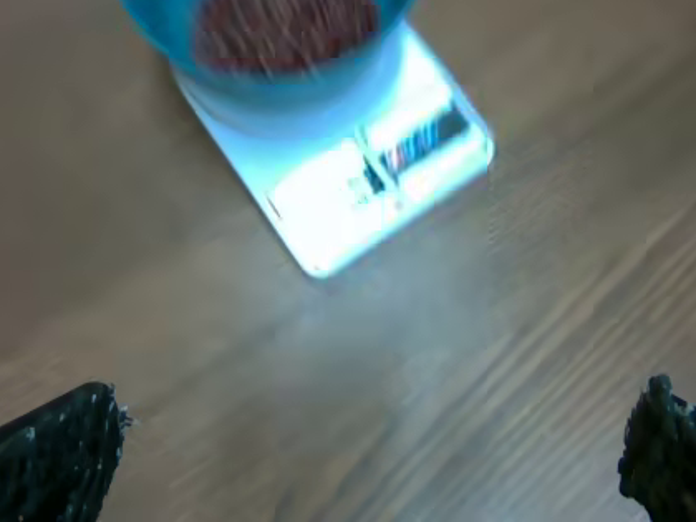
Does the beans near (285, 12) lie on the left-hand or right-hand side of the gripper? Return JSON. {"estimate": "left"}
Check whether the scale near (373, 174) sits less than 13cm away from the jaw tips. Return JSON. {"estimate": false}
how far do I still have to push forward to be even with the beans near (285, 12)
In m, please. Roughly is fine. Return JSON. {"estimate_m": 0.28}
